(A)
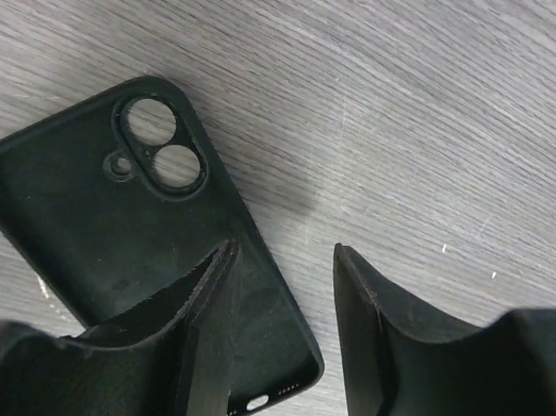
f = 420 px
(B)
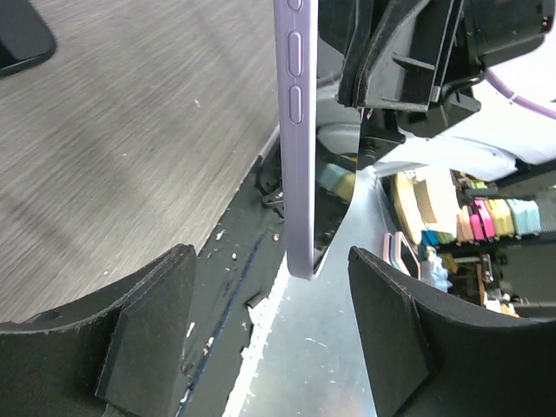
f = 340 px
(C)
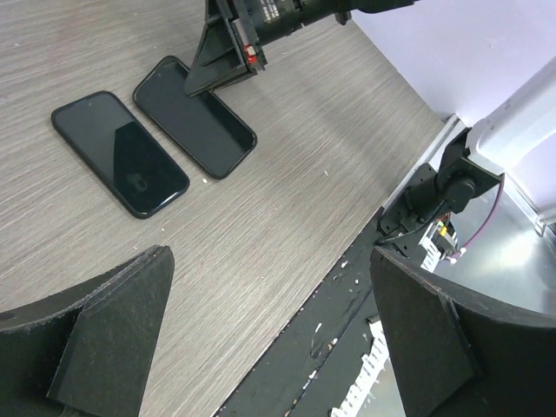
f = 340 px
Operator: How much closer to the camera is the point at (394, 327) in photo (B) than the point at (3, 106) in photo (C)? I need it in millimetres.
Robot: 250 millimetres.
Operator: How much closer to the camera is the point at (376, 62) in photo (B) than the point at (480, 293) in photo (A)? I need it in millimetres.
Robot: 55 millimetres.
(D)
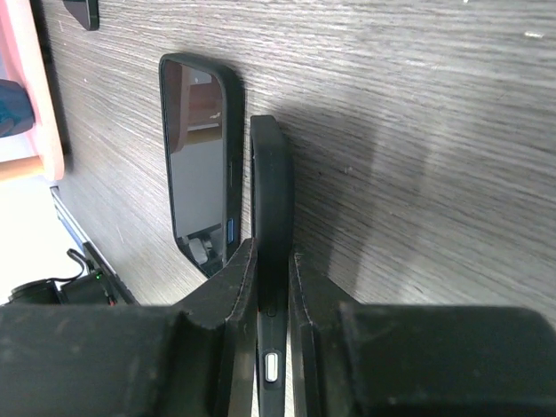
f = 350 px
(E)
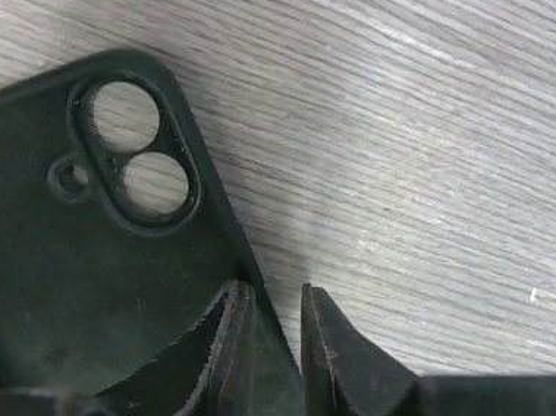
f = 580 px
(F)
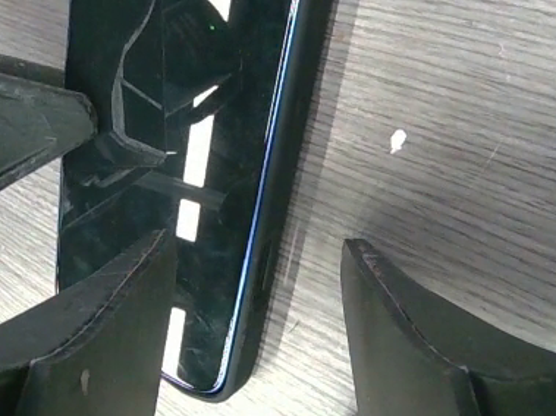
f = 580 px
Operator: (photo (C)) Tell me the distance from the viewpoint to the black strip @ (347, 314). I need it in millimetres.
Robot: 434 millimetres.
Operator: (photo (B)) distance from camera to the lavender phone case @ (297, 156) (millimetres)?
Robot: 108 millimetres.
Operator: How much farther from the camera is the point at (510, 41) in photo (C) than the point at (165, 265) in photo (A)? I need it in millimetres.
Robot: 439 millimetres.
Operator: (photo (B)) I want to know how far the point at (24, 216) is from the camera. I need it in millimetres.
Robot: 205 millimetres.
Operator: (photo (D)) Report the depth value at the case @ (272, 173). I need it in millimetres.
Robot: 120 millimetres.
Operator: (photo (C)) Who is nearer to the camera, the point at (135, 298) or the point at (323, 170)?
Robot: The point at (135, 298).
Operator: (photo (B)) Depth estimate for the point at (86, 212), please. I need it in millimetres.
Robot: 237 millimetres.
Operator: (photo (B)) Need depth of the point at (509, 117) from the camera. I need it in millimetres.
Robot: 352 millimetres.
